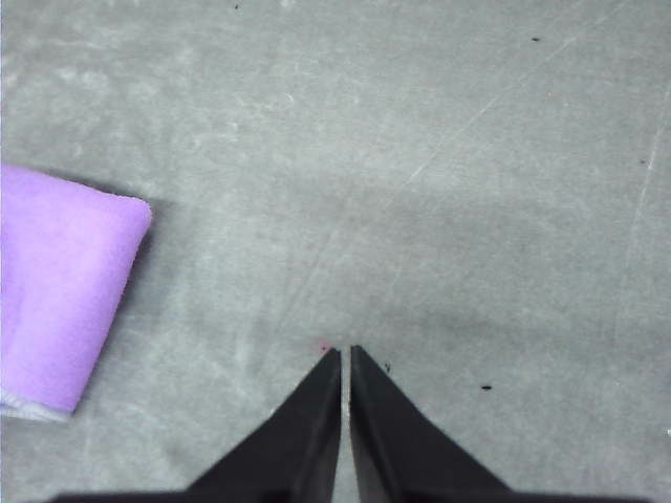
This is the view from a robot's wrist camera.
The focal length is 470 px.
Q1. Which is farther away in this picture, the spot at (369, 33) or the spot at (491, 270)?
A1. The spot at (369, 33) is the farther one.

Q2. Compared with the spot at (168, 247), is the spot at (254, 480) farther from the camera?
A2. No.

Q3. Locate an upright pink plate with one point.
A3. I can't tell, because I don't see any upright pink plate.

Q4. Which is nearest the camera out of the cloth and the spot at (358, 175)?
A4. The cloth is closest.

